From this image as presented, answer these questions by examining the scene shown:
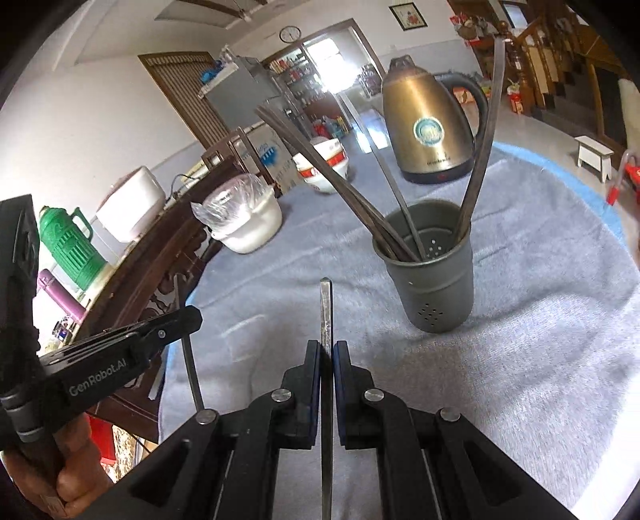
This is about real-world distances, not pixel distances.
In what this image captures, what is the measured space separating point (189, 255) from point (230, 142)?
117.2cm

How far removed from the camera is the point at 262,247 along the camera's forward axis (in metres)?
0.540

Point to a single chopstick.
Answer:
[327,308]

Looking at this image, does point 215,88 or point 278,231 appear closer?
point 278,231

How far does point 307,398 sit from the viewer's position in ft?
0.258

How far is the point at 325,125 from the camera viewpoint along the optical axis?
3.447 m

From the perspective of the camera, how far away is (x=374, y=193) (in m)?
0.464

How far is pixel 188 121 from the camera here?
1.881m

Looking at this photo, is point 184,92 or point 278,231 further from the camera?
point 184,92

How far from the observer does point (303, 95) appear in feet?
11.106

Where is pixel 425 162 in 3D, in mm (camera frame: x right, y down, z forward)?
(175, -206, 361)

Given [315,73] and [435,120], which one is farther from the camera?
[315,73]

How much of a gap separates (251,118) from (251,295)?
9.170 ft

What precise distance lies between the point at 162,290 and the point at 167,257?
8.9cm

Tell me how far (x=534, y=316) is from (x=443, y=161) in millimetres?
299

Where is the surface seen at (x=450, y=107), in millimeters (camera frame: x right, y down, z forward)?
(211, -293, 294)

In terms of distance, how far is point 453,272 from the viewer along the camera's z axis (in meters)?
0.161

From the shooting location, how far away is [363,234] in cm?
38.3
